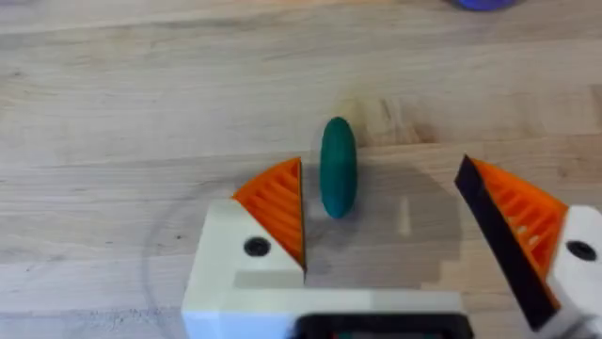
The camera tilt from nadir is 5°.
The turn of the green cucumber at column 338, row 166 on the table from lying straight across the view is 90°.
